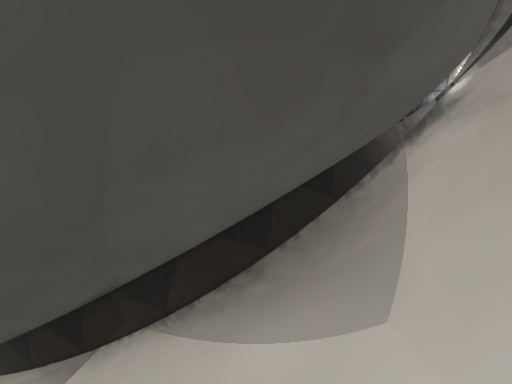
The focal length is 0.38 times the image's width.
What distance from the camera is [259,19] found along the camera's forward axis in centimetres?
12.8

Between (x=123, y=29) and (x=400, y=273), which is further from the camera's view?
(x=400, y=273)

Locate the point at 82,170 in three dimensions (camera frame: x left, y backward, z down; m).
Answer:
(0.191, -0.152, -0.024)

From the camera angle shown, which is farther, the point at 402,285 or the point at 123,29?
the point at 402,285

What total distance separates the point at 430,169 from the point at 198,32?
635mm

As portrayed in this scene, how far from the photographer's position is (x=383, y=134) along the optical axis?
97.65 inches

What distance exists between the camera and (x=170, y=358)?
293mm

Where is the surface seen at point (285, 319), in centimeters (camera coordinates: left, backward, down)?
(-4.9, -27.1, 21.2)

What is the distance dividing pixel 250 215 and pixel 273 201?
0.710 feet

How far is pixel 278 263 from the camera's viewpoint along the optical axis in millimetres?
770

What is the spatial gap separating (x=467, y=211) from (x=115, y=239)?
642 millimetres

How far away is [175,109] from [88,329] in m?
1.49

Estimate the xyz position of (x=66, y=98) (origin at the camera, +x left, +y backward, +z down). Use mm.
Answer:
(144, -83, -71)

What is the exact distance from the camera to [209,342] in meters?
0.32

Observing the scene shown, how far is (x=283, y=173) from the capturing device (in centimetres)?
78.6

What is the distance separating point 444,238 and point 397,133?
3.64 metres

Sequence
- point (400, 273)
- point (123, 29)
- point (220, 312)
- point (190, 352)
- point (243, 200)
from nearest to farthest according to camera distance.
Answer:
1. point (123, 29)
2. point (400, 273)
3. point (190, 352)
4. point (220, 312)
5. point (243, 200)

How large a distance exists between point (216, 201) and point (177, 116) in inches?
15.83

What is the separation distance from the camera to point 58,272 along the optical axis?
0.867ft

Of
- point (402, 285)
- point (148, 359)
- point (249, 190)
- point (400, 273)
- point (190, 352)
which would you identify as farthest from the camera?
point (249, 190)

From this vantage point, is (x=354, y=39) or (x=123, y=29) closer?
(x=123, y=29)

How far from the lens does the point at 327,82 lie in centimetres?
30.3

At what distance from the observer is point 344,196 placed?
61.28 inches
